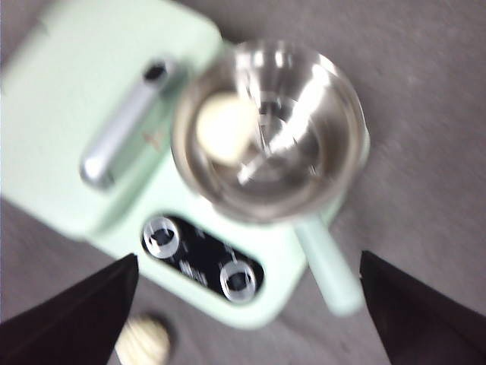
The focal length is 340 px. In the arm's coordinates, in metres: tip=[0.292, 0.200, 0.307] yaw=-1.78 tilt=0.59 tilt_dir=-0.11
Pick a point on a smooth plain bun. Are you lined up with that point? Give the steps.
Smooth plain bun: pixel (226, 128)
Spot straight below the gripper: (261, 259)
Gap right in the image ~ -0.029 m
Gap up in the image ~ 0.109 m
Image right, in the arm's axes = (cos(yaw), sin(yaw)) = (cos(-1.78), sin(-1.78)) = (-0.208, -0.978)
Image up, in the arm's axes = (-sin(yaw), cos(yaw)) = (0.978, -0.208)
Move = gap right * image right + gap up * image up = -0.029 * (-0.208, -0.978) + 0.109 * (0.978, -0.208) = (0.113, 0.006) m
New position = tip + move = (0.292, 0.200) + (0.113, 0.006) = (0.405, 0.206) m
Distance to move = sqrt(0.113**2 + 0.006**2) = 0.113 m
Lined up (within 0.02 m)? 0.113 >= 0.02, so no
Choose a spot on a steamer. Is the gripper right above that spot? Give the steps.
Steamer: pixel (269, 129)
Spot straight below the gripper: (261, 259)
Gap right in the image ~ 0.007 m
Gap up in the image ~ 0.116 m
Image right, in the arm's axes = (cos(yaw), sin(yaw)) = (cos(-1.78), sin(-1.78)) = (-0.208, -0.978)
Image up, in the arm's axes = (-sin(yaw), cos(yaw)) = (0.978, -0.208)
Move = gap right * image right + gap up * image up = 0.007 * (-0.208, -0.978) + 0.116 * (0.978, -0.208) = (0.112, -0.031) m
New position = tip + move = (0.292, 0.200) + (0.112, -0.031) = (0.404, 0.169) m
Distance to move = sqrt(0.112**2 + (-0.031)**2) = 0.116 m
Lined up (within 0.02 m)? 0.116 >= 0.02, so no
